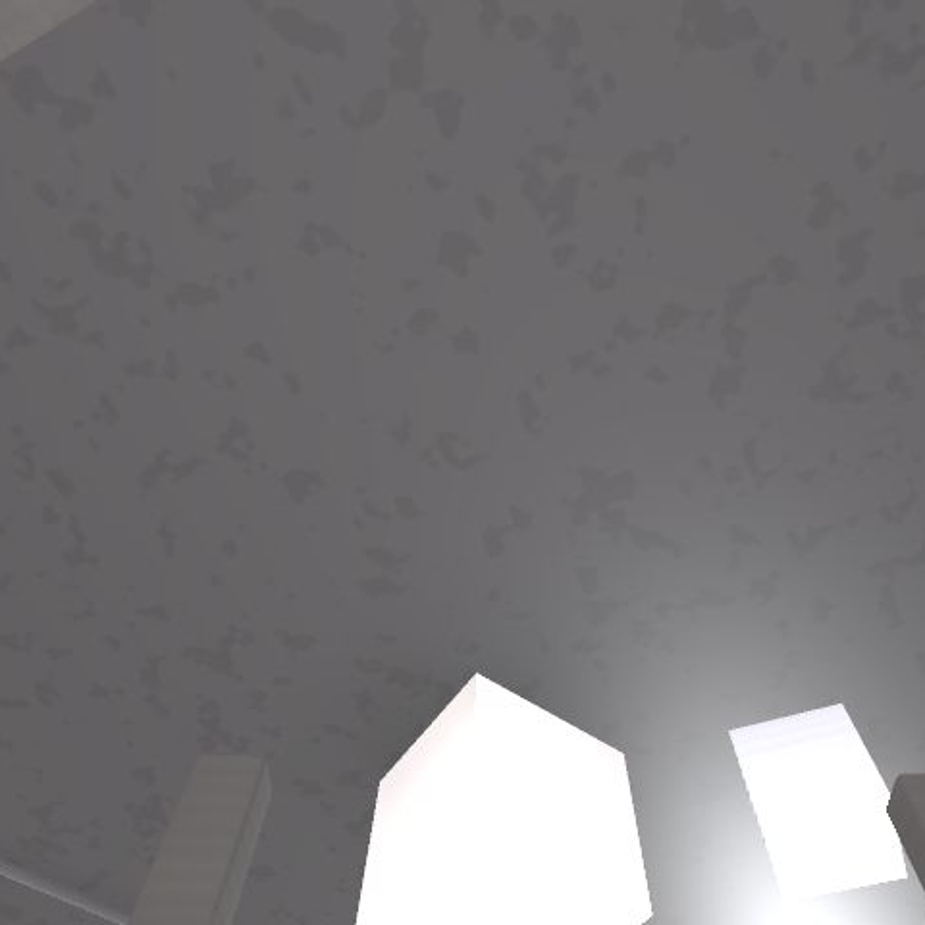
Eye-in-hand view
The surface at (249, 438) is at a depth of 17.0 centimeters.
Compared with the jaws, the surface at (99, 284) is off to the left.
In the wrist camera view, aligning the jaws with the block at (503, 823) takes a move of 0.9 centimeters to the left and 5.1 centimeters down.
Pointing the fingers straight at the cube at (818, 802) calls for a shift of 5.9 centimeters to the right and 5.9 centimeters down.
